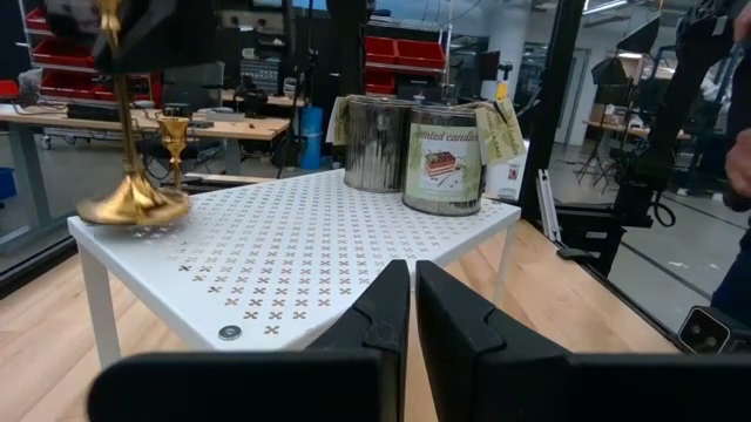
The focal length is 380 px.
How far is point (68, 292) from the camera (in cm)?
42.3
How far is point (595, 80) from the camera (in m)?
3.420
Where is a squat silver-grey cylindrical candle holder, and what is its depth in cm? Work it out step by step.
Position in the image: (377, 116)
Edge pixels: (369, 190), (380, 98)
Apparent span = sqrt((380 - 369)**2 + (190 - 98)**2) = 93 px
Real span ~ 9.2 cm
Depth = focal length * real span / apparent span = 380 * 9.2 / 93 = 37.6 cm
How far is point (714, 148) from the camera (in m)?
3.480
